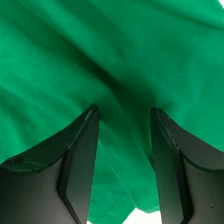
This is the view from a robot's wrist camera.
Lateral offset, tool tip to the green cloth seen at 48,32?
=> Something like 1.5in left.
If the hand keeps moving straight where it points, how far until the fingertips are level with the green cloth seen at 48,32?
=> It's 0.7in.
